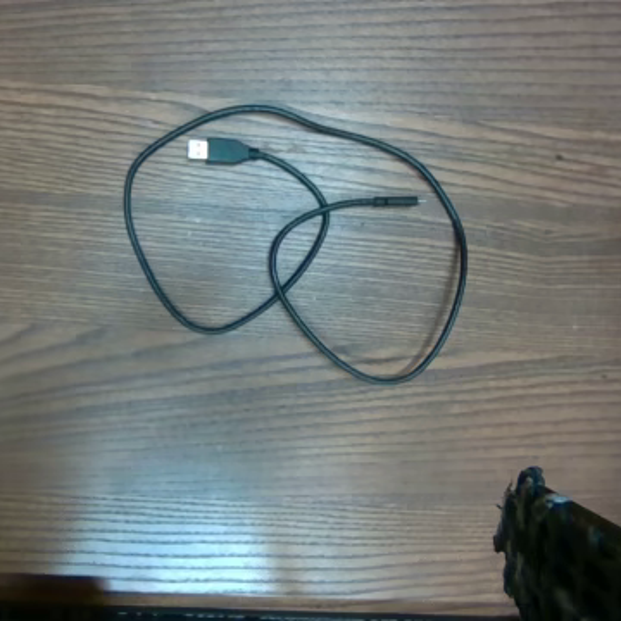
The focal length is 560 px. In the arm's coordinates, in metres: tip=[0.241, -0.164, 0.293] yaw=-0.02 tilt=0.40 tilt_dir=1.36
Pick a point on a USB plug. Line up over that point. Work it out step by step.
USB plug: at (213, 149)
Where the gripper would land: (206, 330)
Offset right in the image ≈ 0.003 m
Offset up in the image ≈ 0.123 m
Image right, in the arm's axes = (cos(yaw), sin(yaw)) = (cos(-0.02), sin(-0.02)) = (1.000, -0.020)
Image up, in the arm's axes = (-sin(yaw), cos(yaw)) = (0.020, 1.000)
Move = offset right · image right + offset up · image up = 0.003 · (1.000, -0.020) + 0.123 · (0.020, 1.000) = (0.005, 0.123) m
New position = tip + move = (0.241, -0.164) + (0.005, 0.123) = (0.246, -0.041) m
Length of the move = √(0.005² + 0.123²) = 0.123 m
Already lined up (within 0.02 m)? 0.123 ≥ 0.02, so no
